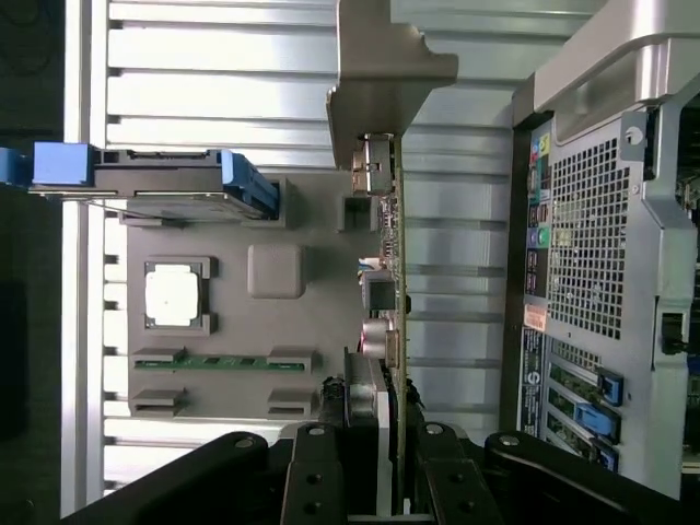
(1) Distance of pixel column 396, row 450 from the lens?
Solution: 11.5 centimetres
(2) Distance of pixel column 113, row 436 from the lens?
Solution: 37.4 centimetres
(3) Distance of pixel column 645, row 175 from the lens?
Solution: 21.2 centimetres
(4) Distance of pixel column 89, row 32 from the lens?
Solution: 36.8 centimetres
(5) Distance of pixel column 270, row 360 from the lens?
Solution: 34.1 centimetres
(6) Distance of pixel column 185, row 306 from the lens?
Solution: 34.7 centimetres
